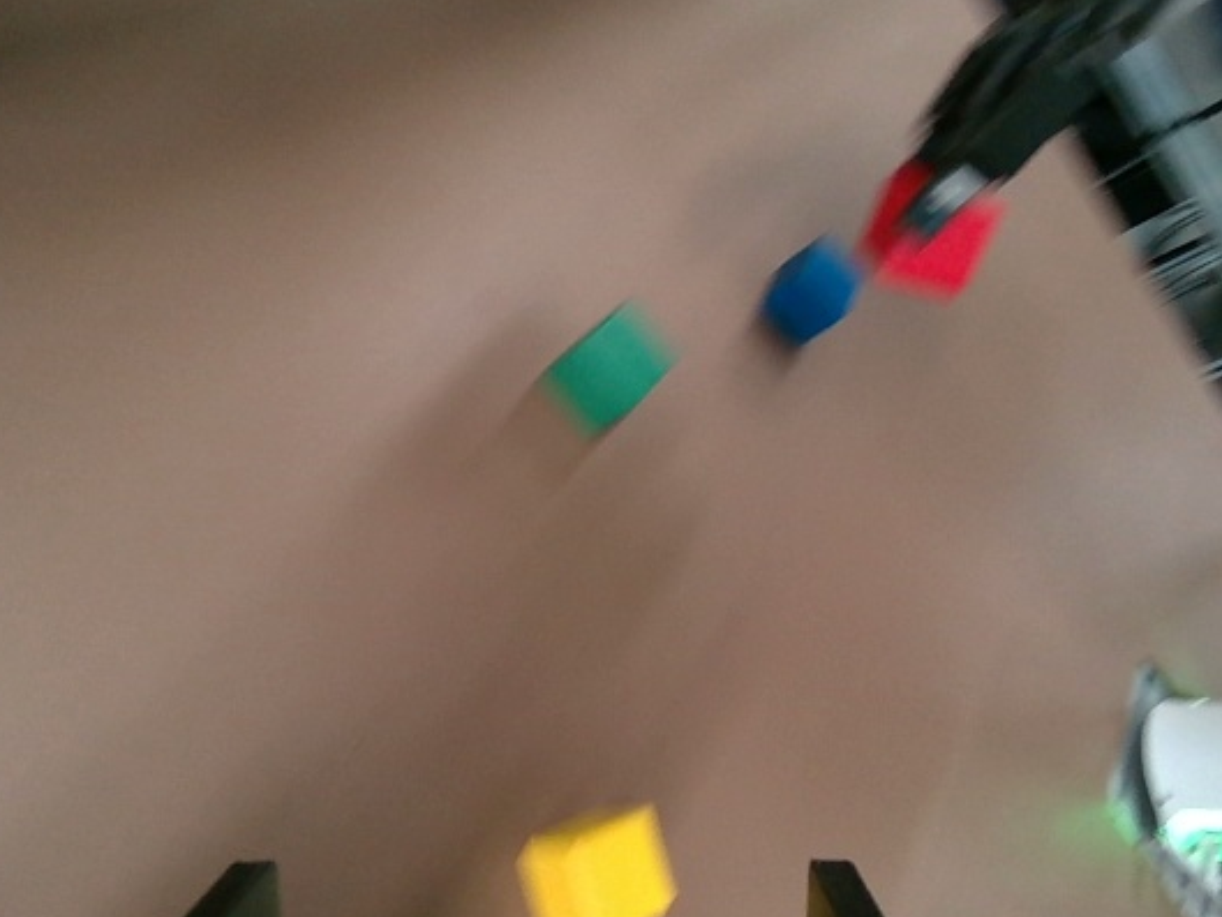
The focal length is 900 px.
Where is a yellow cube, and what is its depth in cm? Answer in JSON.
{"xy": [597, 878], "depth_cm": 42.2}
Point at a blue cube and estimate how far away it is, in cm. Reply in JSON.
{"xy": [809, 292], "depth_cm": 68.7}
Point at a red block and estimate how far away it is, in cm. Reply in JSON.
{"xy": [934, 236], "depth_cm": 53.9}
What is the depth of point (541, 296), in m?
0.577
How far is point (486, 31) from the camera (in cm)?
61.6
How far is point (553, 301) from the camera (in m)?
0.581
